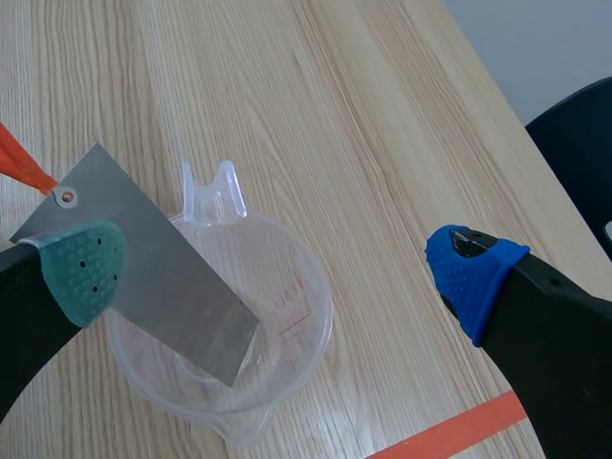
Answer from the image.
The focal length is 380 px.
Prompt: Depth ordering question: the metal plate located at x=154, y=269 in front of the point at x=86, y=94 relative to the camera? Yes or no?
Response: Yes.

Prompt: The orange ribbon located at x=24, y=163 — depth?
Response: Approx. 11.1 cm.

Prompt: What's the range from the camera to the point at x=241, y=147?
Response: Approx. 30.2 cm.

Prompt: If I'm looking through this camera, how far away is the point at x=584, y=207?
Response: Approx. 50.5 cm.

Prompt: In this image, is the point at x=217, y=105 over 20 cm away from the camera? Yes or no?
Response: Yes.

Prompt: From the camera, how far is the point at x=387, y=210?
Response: Approx. 31.6 cm.

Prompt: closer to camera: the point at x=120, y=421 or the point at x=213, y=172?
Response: The point at x=120, y=421.

